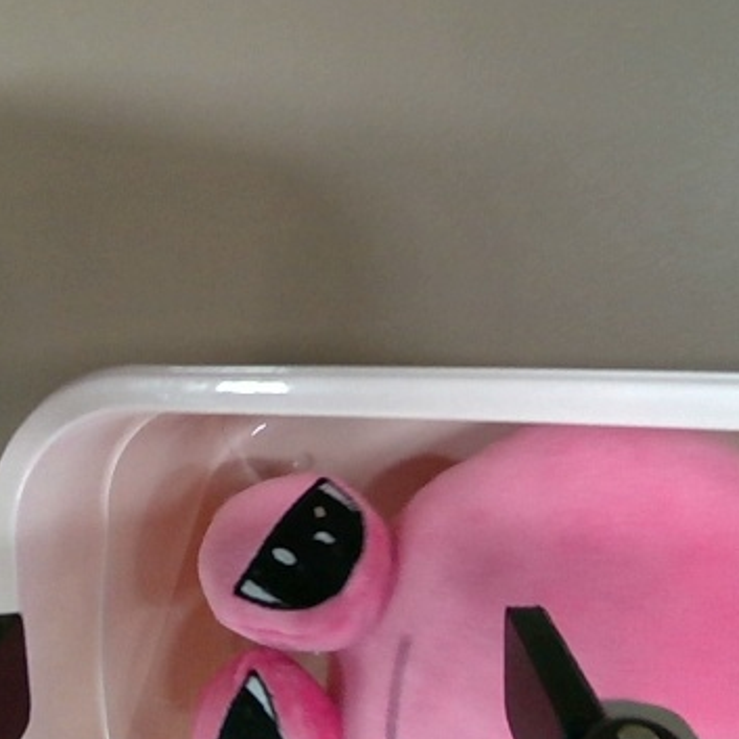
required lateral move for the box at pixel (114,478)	Left
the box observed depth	12.1 inches
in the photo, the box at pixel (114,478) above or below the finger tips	Above
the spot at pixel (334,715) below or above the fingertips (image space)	Below
